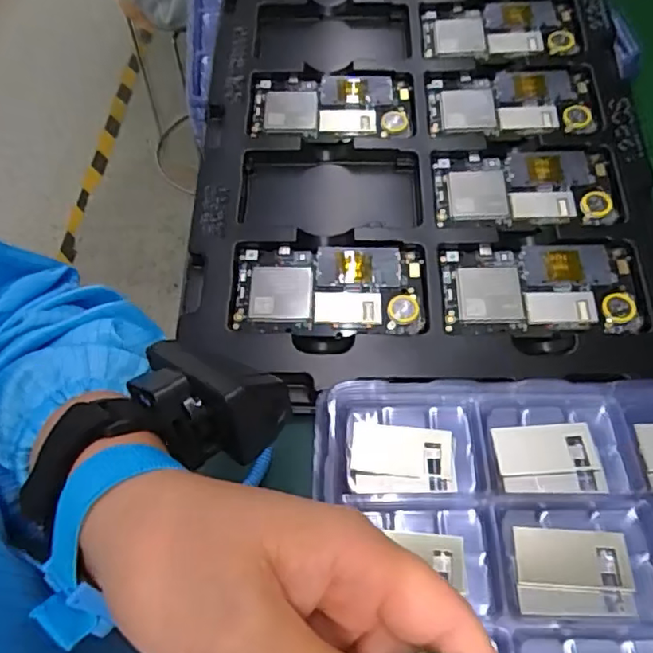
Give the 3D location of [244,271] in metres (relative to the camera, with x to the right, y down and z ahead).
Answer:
(-0.057, -0.038, 0.407)

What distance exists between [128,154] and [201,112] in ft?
3.97

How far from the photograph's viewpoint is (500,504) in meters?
0.24

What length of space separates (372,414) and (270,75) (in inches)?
13.05

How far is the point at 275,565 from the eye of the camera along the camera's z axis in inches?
6.32

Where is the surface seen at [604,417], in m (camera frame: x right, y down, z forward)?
(0.126, 0.041, 0.267)

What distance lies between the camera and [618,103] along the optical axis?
45.2cm

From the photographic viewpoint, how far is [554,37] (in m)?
0.49

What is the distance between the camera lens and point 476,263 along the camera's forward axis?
410 millimetres

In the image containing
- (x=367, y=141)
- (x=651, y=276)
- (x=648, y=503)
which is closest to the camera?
(x=648, y=503)

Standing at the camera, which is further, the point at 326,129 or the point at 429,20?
the point at 429,20

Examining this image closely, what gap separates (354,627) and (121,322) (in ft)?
0.57

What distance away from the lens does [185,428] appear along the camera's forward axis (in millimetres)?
225

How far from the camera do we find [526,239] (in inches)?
16.43

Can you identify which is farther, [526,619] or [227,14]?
[227,14]

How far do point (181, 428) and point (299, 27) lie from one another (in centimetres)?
42.2

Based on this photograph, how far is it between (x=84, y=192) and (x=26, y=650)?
149.8 cm

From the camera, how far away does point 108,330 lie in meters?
0.27

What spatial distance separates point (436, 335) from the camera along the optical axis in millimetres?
384

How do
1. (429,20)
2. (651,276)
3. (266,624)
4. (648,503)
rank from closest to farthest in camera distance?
(266,624), (648,503), (651,276), (429,20)

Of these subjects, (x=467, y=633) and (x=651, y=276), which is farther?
(x=651, y=276)

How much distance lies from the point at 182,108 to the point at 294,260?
1.29m

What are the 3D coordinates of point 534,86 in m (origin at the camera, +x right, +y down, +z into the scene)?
(0.166, -0.192, 0.471)
